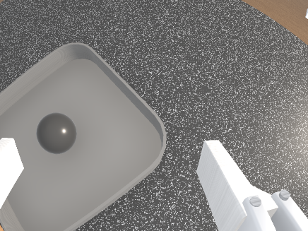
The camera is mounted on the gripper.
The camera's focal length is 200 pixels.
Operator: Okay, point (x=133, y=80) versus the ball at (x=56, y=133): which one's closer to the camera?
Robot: the ball at (x=56, y=133)
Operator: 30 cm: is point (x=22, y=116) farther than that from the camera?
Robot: no
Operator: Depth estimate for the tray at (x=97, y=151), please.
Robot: roughly 19.7 cm
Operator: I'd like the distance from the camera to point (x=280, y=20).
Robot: roughly 148.7 cm
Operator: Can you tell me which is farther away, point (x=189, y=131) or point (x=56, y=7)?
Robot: point (x=56, y=7)
